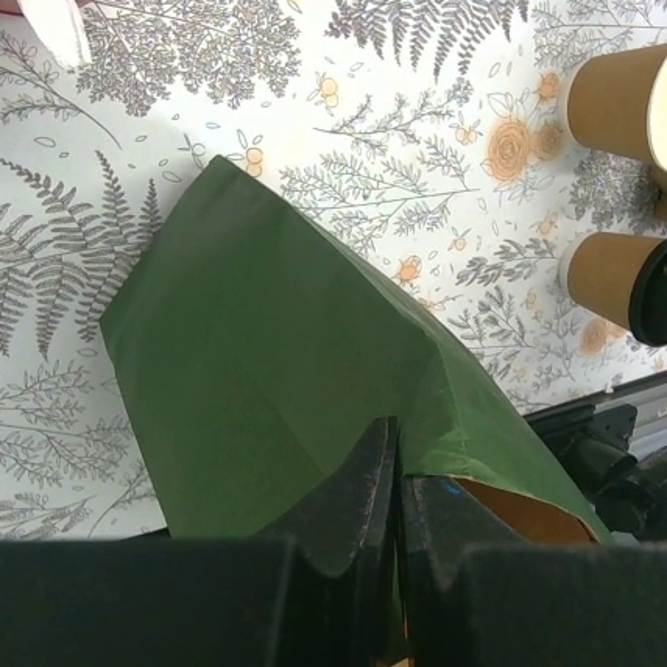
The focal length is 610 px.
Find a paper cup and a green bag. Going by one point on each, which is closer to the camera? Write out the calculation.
Paper cup: at (652, 105), depth ≈ 38.5 cm
Green bag: at (261, 342), depth ≈ 20.9 cm
Comparison: 20.9 < 38.5
Closer: green bag
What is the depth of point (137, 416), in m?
0.252
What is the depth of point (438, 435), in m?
0.128
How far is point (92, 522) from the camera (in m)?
0.369
